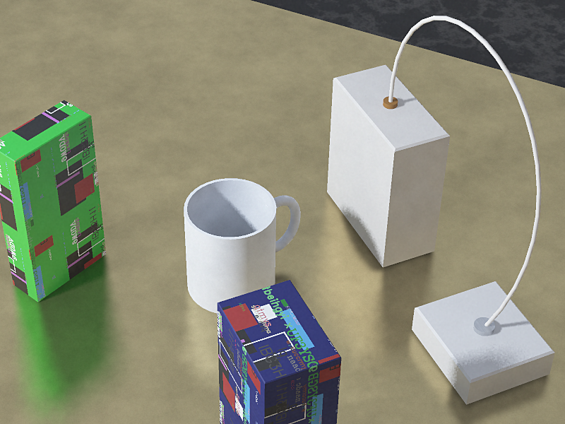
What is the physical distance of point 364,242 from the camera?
50.02 inches

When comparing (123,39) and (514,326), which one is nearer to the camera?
(514,326)

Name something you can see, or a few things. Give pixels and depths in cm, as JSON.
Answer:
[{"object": "mug", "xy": [234, 256], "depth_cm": 114.2}]

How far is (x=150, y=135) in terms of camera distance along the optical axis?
4.603 feet

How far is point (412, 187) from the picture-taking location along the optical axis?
1.19m

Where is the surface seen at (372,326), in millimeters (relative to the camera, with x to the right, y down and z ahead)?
(87, 111, 1185)

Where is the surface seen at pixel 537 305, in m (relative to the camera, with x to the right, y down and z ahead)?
(0.252, 0.092, 1.210)

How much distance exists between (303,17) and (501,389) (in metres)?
0.65

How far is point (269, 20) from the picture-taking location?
158.7 centimetres

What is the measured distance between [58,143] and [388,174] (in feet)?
1.02

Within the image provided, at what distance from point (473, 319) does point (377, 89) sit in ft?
0.81

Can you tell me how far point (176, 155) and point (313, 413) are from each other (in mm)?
496

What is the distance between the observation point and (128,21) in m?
1.58

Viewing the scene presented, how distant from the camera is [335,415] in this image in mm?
969

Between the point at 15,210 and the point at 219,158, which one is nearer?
the point at 15,210

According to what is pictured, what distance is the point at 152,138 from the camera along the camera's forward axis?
4.590 feet

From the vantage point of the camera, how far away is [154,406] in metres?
1.11

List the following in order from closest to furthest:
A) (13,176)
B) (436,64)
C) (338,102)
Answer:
(13,176), (338,102), (436,64)
